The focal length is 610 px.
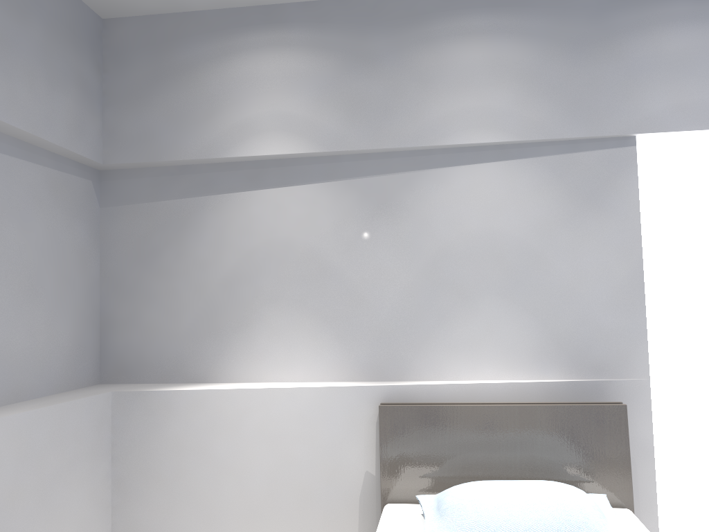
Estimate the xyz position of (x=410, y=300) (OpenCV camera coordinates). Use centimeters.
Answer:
(27, 16, 291)

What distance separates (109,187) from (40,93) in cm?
67

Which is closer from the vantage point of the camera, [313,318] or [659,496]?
[313,318]

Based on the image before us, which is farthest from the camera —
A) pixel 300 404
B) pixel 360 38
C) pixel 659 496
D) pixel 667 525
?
pixel 659 496

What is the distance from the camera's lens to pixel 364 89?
2936 mm

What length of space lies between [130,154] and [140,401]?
47.5 inches

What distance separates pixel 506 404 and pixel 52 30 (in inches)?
100

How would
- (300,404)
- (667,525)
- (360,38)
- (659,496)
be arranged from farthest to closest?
(659,496) > (667,525) > (360,38) > (300,404)

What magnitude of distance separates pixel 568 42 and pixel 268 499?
2.49 metres

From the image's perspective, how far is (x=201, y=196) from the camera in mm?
3101

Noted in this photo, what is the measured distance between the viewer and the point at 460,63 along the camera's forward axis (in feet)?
9.48

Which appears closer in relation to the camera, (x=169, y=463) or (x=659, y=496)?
(x=169, y=463)

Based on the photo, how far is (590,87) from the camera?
9.22 ft

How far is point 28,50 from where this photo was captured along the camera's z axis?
8.27 feet

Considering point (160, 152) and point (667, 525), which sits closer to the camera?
point (160, 152)

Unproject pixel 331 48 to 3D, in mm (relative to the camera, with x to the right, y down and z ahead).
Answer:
(-112, -1049, 2968)

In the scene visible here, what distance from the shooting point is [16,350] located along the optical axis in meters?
2.53

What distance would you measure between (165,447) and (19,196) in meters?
1.26

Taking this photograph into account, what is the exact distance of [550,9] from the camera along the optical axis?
285cm

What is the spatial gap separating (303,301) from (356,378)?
1.47 ft

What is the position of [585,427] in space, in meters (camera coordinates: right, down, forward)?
(0.96, 0.67, 2.55)

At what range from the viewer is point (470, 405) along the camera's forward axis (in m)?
2.63

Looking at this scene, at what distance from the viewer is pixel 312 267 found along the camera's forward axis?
9.81ft
